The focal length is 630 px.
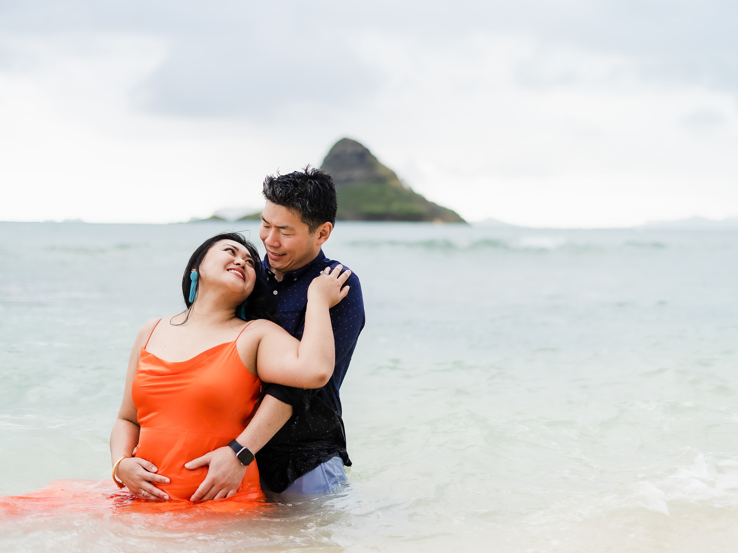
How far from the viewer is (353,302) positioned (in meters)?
3.25

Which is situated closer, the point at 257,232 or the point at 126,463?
the point at 126,463

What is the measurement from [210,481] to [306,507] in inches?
27.6

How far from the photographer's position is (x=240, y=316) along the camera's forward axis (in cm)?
331

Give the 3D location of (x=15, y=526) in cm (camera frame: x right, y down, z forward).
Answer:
(-171, 121, 305)

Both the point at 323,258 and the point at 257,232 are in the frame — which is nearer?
the point at 323,258

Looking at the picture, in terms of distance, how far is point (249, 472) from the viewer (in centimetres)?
319

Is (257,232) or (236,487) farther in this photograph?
(257,232)

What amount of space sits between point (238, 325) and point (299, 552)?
116 centimetres

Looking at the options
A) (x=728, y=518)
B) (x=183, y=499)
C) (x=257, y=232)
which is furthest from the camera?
(x=257, y=232)

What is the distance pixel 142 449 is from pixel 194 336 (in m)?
0.59

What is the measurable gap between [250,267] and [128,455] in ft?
3.66

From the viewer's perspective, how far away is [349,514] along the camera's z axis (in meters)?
3.61

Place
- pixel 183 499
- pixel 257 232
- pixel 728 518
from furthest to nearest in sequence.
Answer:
pixel 257 232
pixel 728 518
pixel 183 499

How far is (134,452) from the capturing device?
3092 millimetres

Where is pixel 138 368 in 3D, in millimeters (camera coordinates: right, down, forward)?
(-1140, 455, 3108)

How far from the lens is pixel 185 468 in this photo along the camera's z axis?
2984mm

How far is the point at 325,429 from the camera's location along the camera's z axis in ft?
11.2

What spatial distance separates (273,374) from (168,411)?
0.54 meters

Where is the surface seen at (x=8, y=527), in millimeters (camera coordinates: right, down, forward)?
(-1747, 1218, 3044)

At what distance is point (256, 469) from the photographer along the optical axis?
323cm

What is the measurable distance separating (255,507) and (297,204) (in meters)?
1.56

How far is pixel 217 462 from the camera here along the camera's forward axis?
296cm
